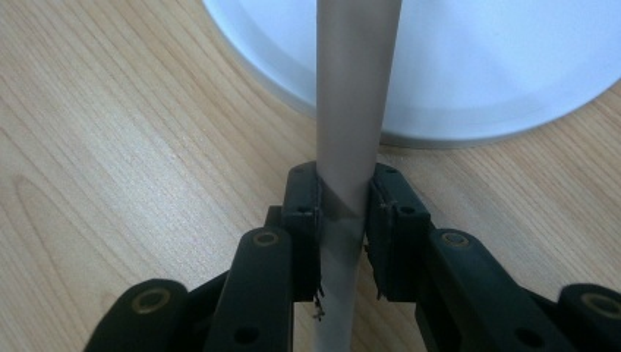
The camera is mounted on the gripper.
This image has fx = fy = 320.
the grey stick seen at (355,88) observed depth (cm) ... 7
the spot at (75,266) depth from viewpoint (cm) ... 12
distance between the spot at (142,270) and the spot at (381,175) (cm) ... 10
